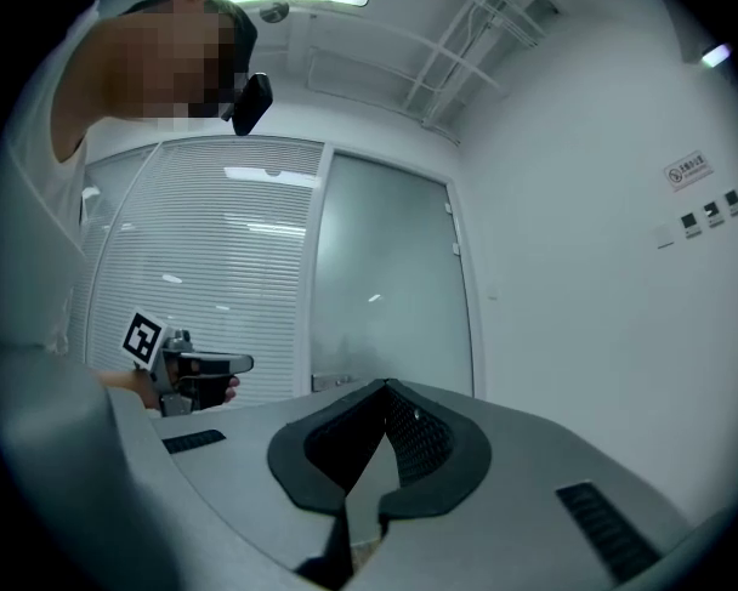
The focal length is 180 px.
Question: Of the two, the point at (399, 205) and the point at (216, 250), which one is farther back?
Options: the point at (216, 250) | the point at (399, 205)
Answer: the point at (399, 205)

Question: What's the distance from my viewpoint to the point at (472, 289)?
Options: 2.227 metres | 1.053 metres | 0.498 metres
Answer: 1.053 metres

Question: Would the point at (403, 316) be farther from the viewpoint than the point at (465, 261)?
Options: Yes | No
Answer: No

Question: Does the camera see the point at (289, 340) at a greater distance than the point at (469, 225)?
Options: No | Yes
Answer: No

Question: How far is the point at (465, 261) away from the point at (469, 225)?
Options: 0.344 metres | 0.952 metres | 0.572 metres | 1.584 metres
Answer: 0.344 metres

Question: How far does the point at (289, 340) sit from the point at (403, 316)?
Options: 0.561 metres | 0.851 metres
Answer: 0.561 metres

Question: What distance separates the point at (216, 250) from the point at (472, 289)?
Options: 1.412 metres | 0.502 metres | 0.300 metres | 0.842 metres
Answer: 1.412 metres

